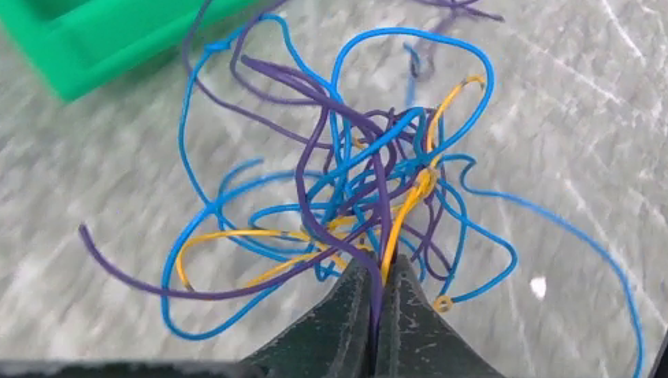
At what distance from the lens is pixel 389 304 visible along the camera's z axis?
0.106 meters

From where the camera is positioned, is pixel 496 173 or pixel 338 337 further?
pixel 496 173

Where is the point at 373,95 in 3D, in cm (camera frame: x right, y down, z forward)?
(2.0, -4.6, 28.9)

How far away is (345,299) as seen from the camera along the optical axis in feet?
0.356

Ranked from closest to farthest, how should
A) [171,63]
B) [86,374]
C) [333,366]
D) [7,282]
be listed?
[86,374], [333,366], [7,282], [171,63]

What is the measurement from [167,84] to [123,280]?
88 millimetres

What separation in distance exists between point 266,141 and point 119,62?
0.068 metres

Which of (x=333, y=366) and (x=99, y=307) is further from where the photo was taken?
(x=99, y=307)

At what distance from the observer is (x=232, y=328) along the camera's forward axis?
0.254m

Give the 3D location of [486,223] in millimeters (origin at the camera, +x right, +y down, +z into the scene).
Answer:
(75, 17, 282)

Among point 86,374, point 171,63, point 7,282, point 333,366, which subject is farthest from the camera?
point 171,63

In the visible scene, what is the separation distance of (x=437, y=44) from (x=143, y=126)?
147 millimetres

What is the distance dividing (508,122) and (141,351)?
200mm

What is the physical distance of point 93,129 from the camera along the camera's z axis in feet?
0.873

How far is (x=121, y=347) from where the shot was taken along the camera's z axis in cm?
24.7

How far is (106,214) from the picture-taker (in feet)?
0.848

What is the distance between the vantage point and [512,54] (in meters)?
0.308

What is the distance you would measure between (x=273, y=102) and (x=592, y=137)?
168 millimetres

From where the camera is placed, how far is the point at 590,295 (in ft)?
0.922

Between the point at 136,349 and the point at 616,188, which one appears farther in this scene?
the point at 616,188

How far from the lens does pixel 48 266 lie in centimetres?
25.0

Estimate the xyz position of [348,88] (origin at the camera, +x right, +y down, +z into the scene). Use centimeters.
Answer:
(0.8, -4.9, 28.8)

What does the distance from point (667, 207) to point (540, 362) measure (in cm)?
11.4
